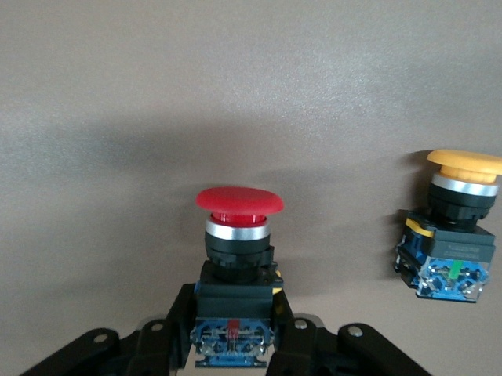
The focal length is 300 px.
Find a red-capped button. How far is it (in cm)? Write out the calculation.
Pixel: (239, 207)
Opposite edges: (201, 206), (283, 206)
Apparent size = 283 - 201 = 82 px
Real size ≈ 3.6 cm
Depth = focal length * real size / apparent size = 300 * 3.6 / 82 = 13.2 cm
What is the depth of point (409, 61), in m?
0.157
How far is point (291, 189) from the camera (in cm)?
17.1
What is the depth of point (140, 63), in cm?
15.6
